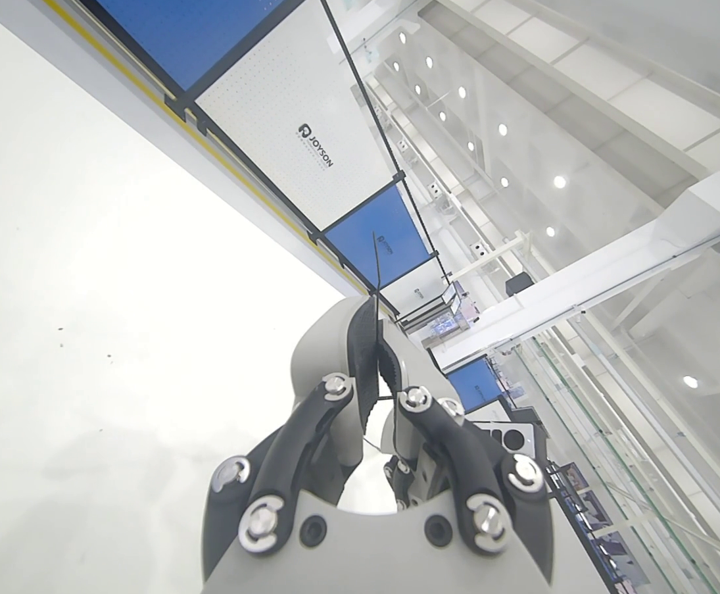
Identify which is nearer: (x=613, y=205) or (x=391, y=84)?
(x=613, y=205)

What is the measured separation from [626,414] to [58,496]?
5982 mm

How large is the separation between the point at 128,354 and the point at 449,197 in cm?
612.9

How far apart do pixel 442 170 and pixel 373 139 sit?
4375 millimetres

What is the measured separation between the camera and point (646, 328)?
368.9 cm

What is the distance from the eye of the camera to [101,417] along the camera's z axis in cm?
17.7

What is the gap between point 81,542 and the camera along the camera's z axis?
13.5 centimetres

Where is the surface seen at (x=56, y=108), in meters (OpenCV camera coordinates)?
(-0.268, -0.166, 0.279)

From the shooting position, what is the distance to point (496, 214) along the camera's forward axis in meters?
5.455

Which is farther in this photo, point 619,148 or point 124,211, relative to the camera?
point 619,148

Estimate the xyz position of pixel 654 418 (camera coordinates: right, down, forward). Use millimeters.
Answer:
(4015, 1640, 3647)

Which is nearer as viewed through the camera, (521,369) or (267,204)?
(267,204)

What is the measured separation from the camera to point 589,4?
2.964 m

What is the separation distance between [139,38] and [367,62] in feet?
17.867

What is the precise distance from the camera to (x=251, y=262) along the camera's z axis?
0.436 m

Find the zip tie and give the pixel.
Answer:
(375, 264)

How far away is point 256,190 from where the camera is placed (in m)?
2.148

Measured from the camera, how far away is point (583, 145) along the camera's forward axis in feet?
11.753
